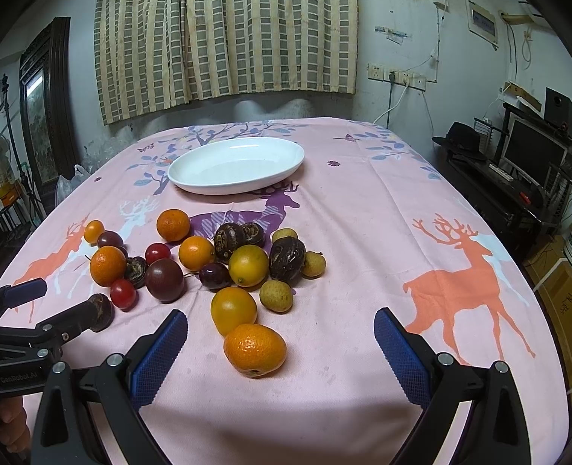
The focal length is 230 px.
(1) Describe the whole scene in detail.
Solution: A pink tablecloth printed with deer and branches covers a table, with a white oval dish towards the back and a cluster of orange, red, yellow-green and dark fruits on the left and in the middle. Black gripper fingers with blue pads reach in from the bottom of the view, and another black gripper shows at the left edge. Behind the table are a patterned curtain, pale walls with sockets and cables, a dark-framed mirror or door on the left, and a desk with a monitor on the right.
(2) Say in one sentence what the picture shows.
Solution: A robot gripper is held over a table with a pink deer-print cloth, where assorted round fruits sit in front of an empty white dish.
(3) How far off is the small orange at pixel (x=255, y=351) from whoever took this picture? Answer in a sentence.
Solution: Looking through the camera, the small orange at pixel (x=255, y=351) is about 13.0 cm away.
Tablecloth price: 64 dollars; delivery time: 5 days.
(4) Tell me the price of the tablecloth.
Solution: 64 dollars
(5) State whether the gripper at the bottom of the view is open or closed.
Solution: It is open.
